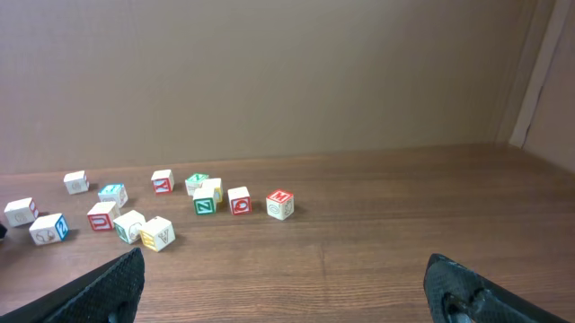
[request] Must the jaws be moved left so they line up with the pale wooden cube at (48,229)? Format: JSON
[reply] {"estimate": true}
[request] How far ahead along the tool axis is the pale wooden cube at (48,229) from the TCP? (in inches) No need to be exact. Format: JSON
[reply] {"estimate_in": 10}
